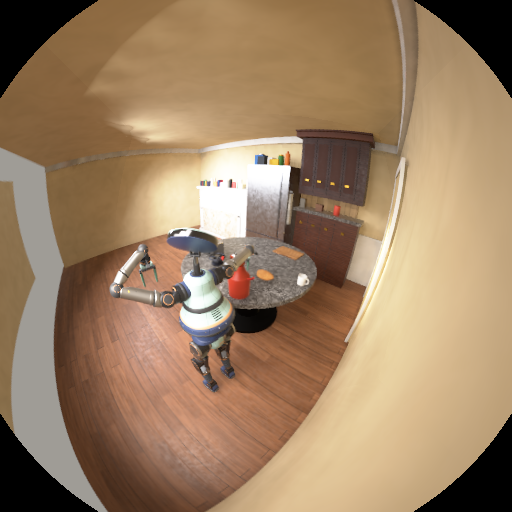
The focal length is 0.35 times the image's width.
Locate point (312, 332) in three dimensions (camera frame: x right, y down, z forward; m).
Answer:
(0.788, 1.067, 2.288)

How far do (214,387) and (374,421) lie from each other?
172.3 cm

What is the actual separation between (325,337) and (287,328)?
55.5 centimetres

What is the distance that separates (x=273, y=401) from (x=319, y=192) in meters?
3.20

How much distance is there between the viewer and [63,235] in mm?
2870

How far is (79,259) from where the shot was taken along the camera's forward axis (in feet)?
11.25

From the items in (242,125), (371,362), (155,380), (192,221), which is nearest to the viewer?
(371,362)

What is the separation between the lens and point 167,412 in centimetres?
114.3

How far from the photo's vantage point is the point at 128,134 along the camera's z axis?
2.21 meters

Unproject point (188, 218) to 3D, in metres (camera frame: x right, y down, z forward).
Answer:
(-2.438, -1.354, 6.137)

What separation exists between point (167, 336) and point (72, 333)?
1748 mm

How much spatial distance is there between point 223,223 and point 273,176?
2.38m

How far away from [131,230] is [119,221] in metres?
0.50

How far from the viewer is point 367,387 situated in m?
0.38

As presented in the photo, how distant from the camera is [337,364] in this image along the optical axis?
5.834ft

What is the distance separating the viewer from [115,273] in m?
3.22

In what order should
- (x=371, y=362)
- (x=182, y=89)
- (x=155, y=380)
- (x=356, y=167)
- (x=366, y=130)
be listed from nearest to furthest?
(x=371, y=362) → (x=182, y=89) → (x=155, y=380) → (x=366, y=130) → (x=356, y=167)

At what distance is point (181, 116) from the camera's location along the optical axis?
1.93 meters

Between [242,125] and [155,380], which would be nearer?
[155,380]

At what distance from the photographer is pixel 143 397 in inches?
47.78

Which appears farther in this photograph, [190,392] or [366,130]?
[366,130]

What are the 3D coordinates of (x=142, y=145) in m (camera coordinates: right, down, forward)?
(-2.925, -2.848, 3.409)

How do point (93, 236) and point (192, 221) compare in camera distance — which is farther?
point (192, 221)
